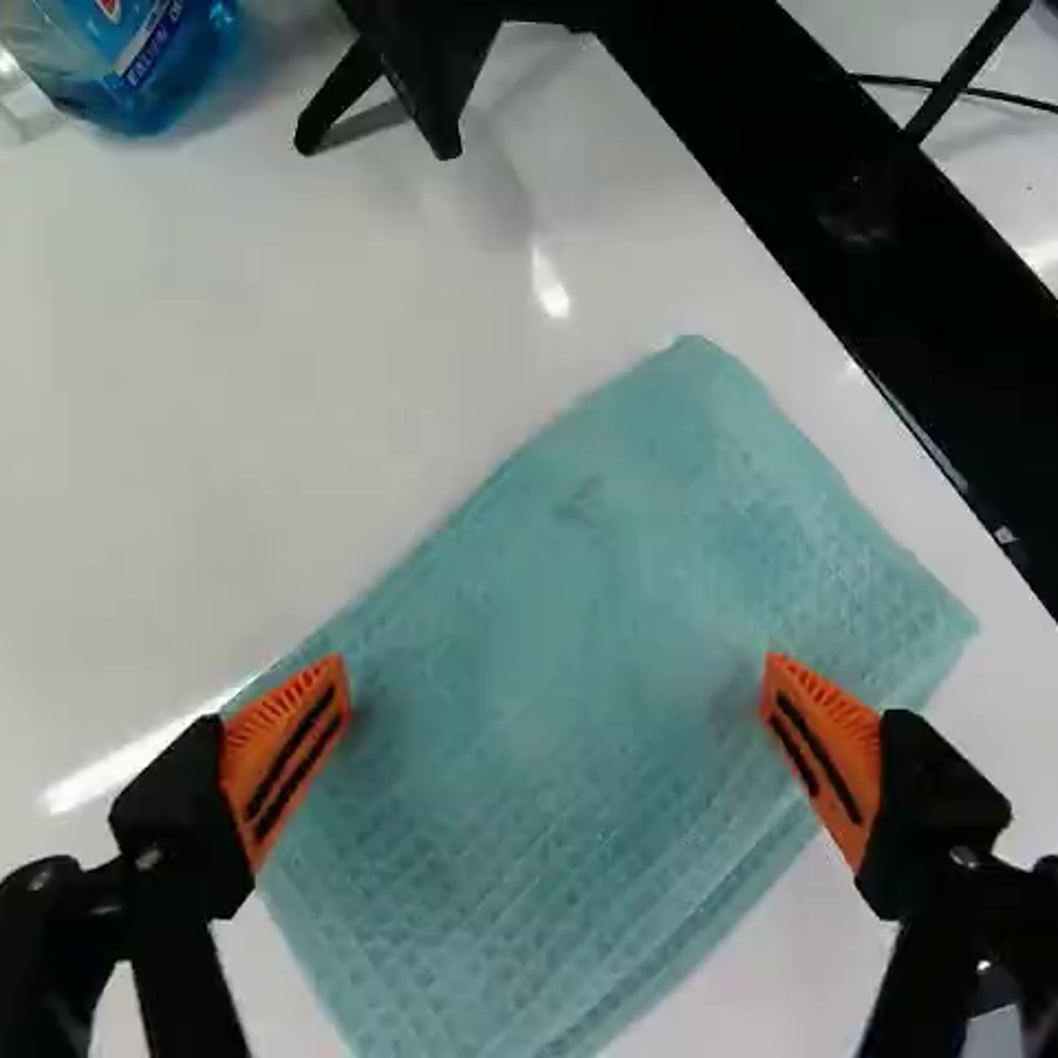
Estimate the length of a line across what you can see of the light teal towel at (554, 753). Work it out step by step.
True size: about 25.1 cm
Edge pixels: (307, 970), (849, 496)
Size in the image = sqrt((849 - 307)^2 + (970 - 496)^2) = 720 px
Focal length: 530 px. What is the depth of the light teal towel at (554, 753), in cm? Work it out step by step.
Depth = focal length * true size / size in the image = 530 * 25.1 / 720 = 18.5 cm
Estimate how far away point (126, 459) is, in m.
0.215
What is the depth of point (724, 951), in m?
0.178
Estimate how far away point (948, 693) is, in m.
0.195
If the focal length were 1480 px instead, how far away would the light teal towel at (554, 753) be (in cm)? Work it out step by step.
Depth = focal length * true size / size in the image = 1480 * 25.1 / 720 = 51.6 cm
